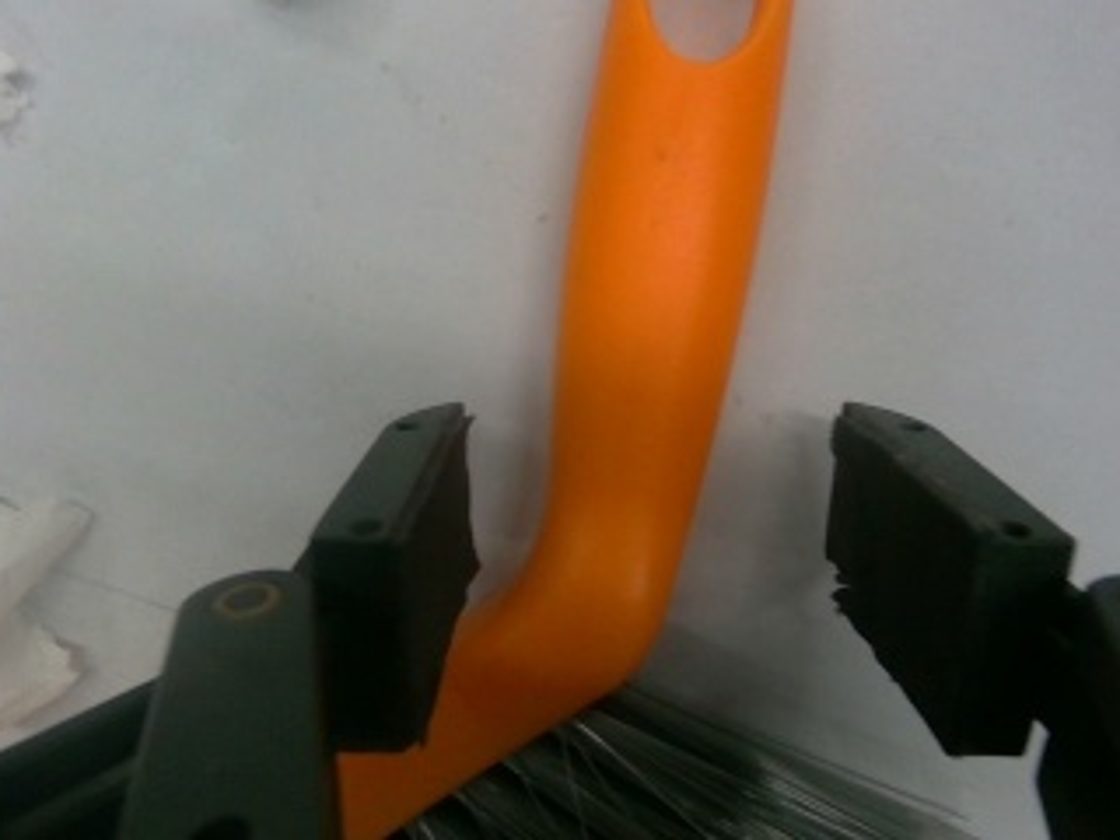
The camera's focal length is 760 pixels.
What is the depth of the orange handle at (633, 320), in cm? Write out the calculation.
Actual size ≈ 9.7 cm
Edges: (470, 774), (729, 57)
Size in pixels = √((729 - 470)² + (774 - 57)²) = 762 px
Distance = focal length × actual size / size in pixels = 760 × 9.7 / 762 = 9.7 cm
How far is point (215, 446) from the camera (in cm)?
11.4
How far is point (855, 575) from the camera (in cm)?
8.8
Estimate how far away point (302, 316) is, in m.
0.113
